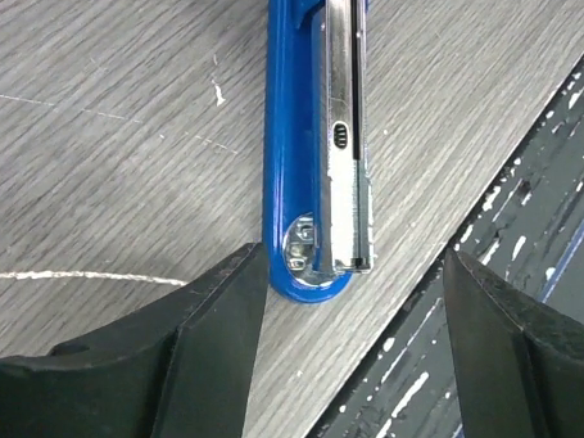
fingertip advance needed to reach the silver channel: 19mm.
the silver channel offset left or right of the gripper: Left: 3mm.
